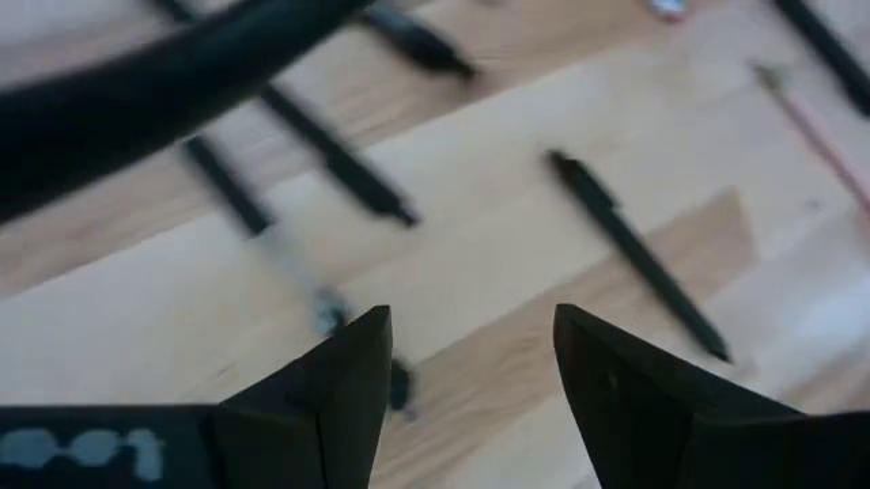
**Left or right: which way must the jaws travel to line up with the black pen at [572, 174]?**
right

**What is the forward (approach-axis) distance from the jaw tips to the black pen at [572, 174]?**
approx. 10.2 cm

